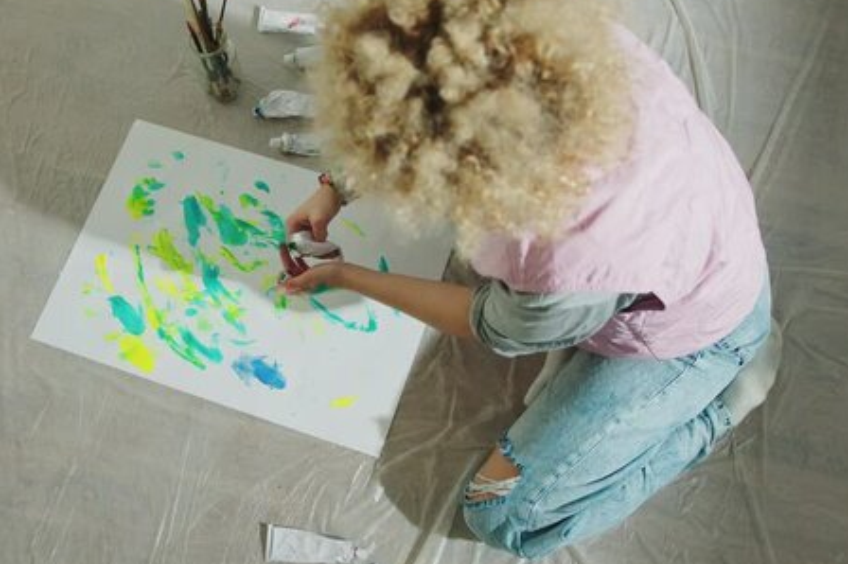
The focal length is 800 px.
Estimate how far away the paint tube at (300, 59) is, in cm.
113.7
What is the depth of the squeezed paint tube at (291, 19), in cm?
116.4
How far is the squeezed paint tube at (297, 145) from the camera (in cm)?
108.5
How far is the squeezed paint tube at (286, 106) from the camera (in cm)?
110.7
